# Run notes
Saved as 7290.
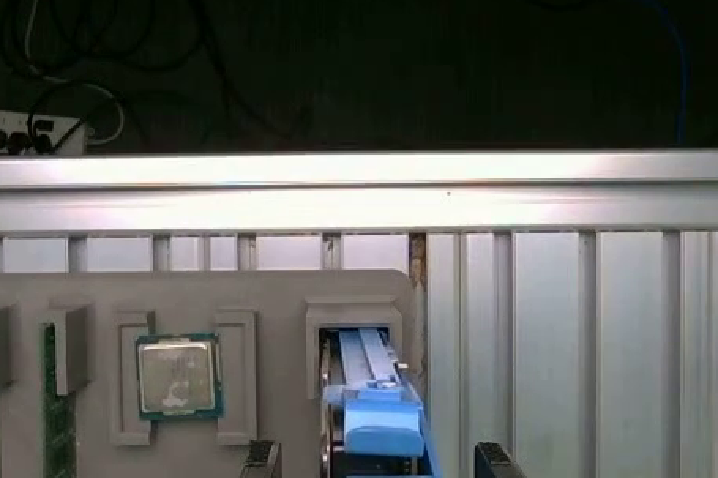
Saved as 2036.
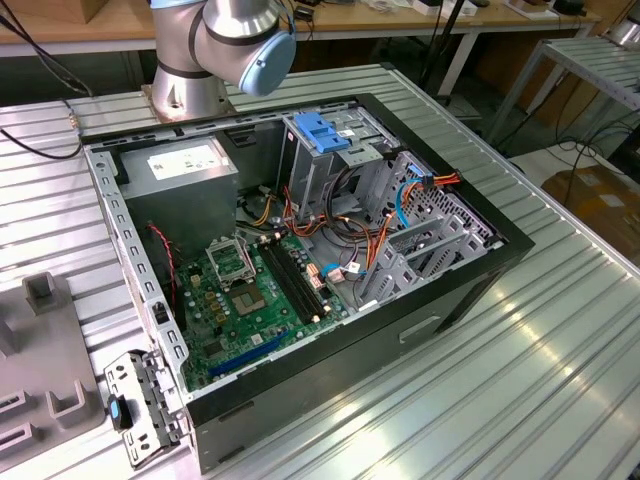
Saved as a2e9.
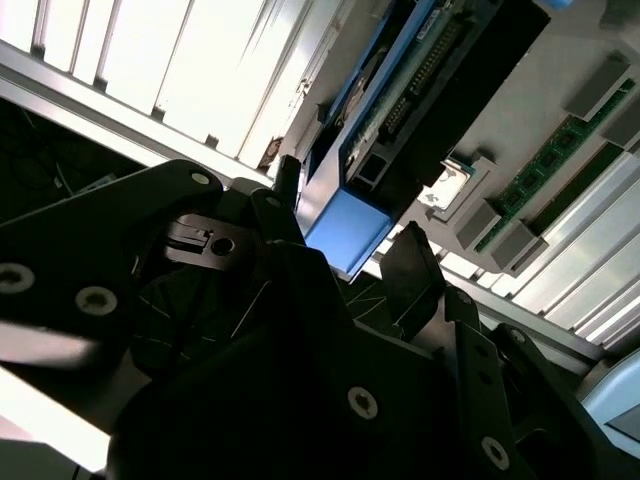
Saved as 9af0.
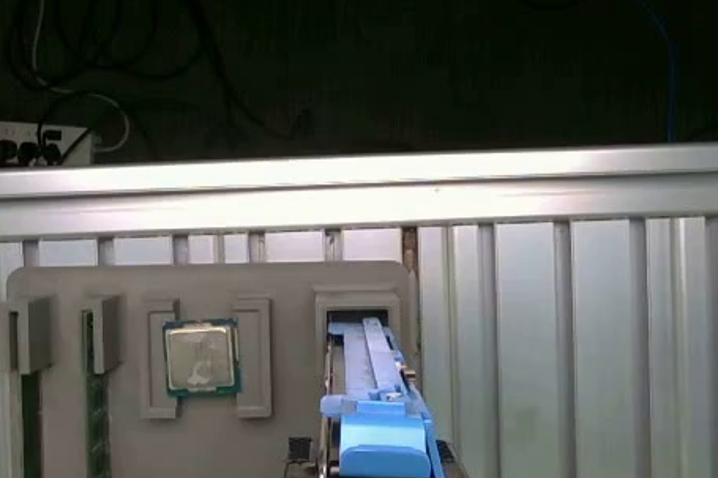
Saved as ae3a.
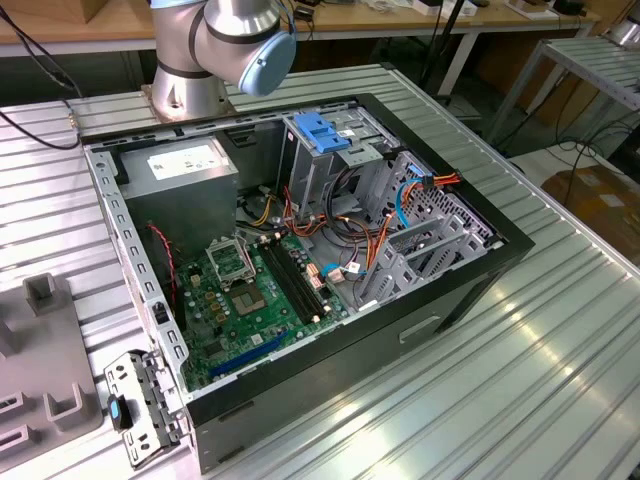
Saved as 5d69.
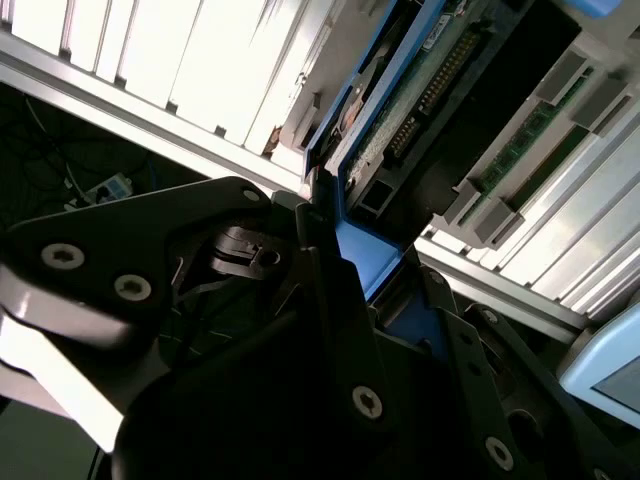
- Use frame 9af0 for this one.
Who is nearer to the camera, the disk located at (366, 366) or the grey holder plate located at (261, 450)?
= disk
